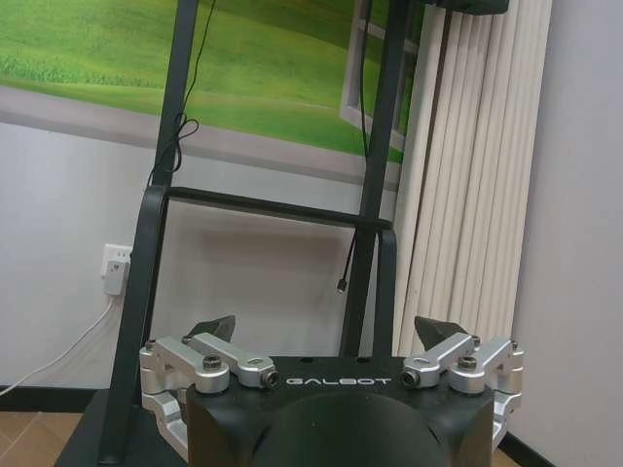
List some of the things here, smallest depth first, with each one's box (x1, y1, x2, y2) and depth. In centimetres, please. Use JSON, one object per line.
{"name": "black metal stand", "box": [97, 0, 409, 465], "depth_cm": 69.0}
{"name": "white power adapter", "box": [103, 258, 129, 296], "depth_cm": 94.5}
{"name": "black cable", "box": [337, 0, 373, 293], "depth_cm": 96.9}
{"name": "white wall socket", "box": [100, 244, 132, 278], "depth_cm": 97.0}
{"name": "black cable", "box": [147, 0, 216, 186], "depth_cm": 98.2}
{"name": "beige curtain", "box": [394, 0, 551, 355], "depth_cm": 104.4}
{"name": "green landscape picture", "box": [0, 0, 382, 154], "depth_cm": 104.5}

